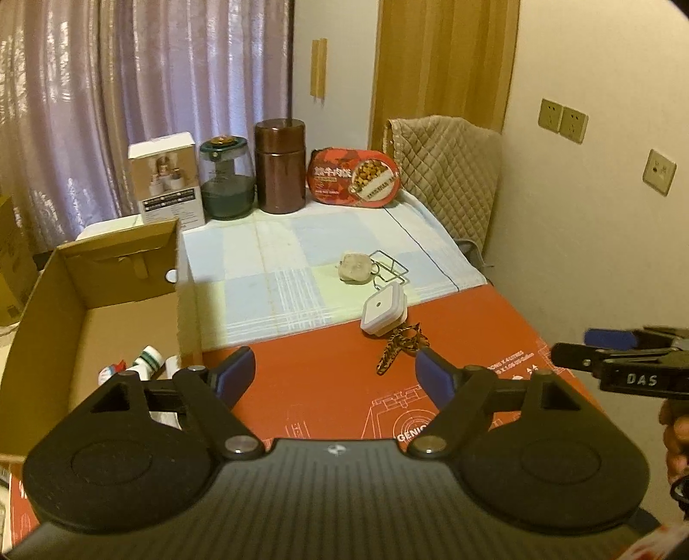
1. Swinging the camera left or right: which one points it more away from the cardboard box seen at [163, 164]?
Right
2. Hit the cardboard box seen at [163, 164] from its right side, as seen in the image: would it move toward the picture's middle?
No
